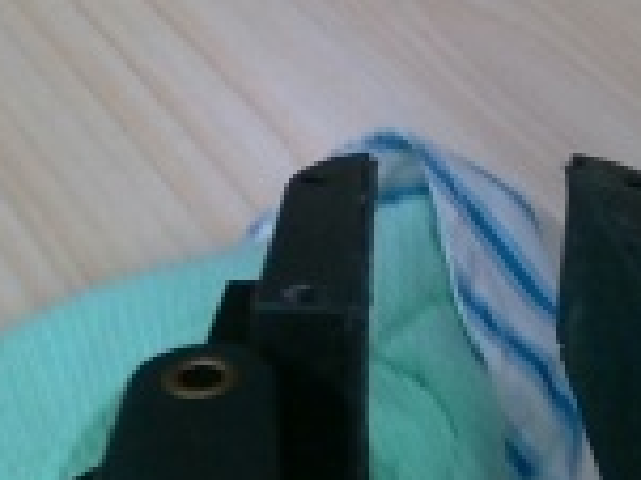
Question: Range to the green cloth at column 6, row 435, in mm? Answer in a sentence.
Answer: In camera coordinates, the green cloth at column 6, row 435 has a depth of 175 mm.

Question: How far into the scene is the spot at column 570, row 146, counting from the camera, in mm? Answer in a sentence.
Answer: In camera coordinates, the spot at column 570, row 146 has a depth of 196 mm.

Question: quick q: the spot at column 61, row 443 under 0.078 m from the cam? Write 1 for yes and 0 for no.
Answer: 0

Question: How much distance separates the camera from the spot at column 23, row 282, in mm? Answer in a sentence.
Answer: The depth of the spot at column 23, row 282 is 193 mm.

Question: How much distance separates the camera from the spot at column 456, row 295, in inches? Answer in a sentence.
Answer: The depth of the spot at column 456, row 295 is 7.2 in.

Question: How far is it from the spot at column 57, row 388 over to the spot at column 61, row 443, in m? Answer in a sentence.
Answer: From the spot at column 57, row 388 to the spot at column 61, row 443 it is 0.010 m.

